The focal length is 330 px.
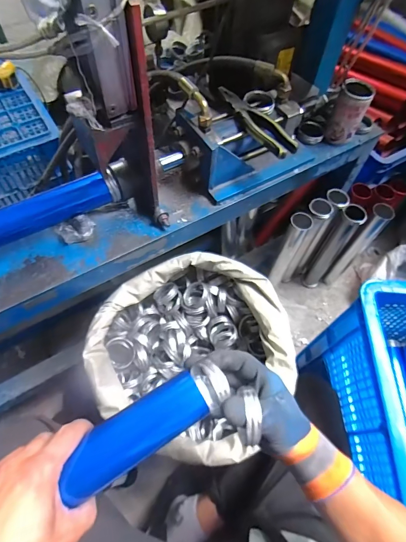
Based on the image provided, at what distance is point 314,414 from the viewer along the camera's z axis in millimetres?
573

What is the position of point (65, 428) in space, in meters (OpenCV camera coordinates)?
(-0.125, 0.144, 0.296)

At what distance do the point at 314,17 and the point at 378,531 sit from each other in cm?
80.5

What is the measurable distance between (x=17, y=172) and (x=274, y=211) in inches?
30.20

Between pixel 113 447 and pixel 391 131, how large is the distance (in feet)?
3.390

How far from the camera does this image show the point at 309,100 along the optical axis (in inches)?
27.27

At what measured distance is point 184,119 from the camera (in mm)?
565

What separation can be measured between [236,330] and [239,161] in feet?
1.090

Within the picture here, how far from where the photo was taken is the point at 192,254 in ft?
2.135

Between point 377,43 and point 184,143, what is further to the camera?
point 377,43

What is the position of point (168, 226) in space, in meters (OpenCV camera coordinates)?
(-0.062, -0.079, 0.583)

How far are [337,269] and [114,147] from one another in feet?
2.816

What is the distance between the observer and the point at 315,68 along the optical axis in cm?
68.0

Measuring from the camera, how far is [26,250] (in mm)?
547

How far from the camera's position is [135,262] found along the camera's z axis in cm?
58.6

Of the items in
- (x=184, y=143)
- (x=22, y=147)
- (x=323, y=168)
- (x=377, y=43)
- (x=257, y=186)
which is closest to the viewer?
(x=184, y=143)

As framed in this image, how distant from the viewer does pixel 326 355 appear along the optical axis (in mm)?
704

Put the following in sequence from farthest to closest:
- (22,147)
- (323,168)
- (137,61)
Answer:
(22,147)
(323,168)
(137,61)

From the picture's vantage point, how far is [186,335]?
0.682m

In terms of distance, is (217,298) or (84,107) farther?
(217,298)

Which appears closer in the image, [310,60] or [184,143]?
[184,143]

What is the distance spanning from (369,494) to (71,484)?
0.291 meters

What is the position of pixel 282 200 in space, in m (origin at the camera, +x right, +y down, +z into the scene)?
(0.253, -0.224, 1.041)
